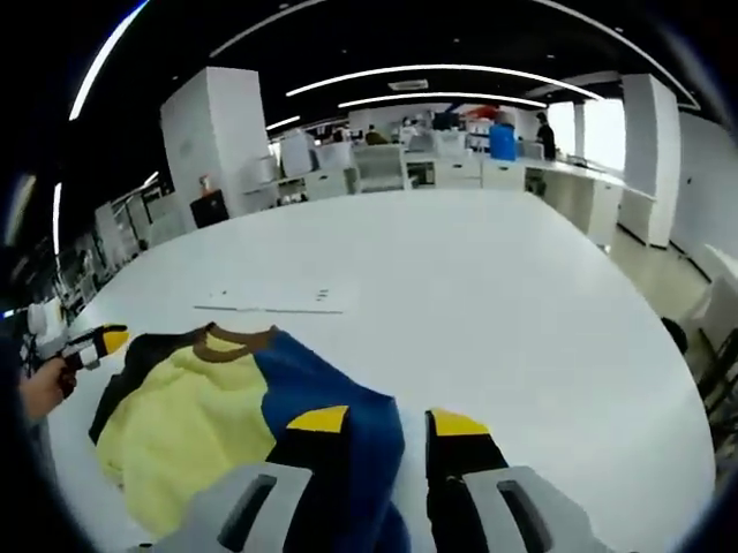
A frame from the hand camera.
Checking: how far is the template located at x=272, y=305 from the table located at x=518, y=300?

Approx. 12.2 in

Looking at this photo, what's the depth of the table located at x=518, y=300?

Approx. 9.8 in

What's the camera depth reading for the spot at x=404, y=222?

Approx. 19.1 in

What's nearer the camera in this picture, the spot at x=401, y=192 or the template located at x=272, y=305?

The template located at x=272, y=305

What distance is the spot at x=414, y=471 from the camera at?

Approx. 5.0 in

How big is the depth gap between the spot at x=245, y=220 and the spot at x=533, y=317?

Approx. 22.2 in

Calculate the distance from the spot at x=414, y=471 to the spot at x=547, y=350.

Approx. 6.2 in

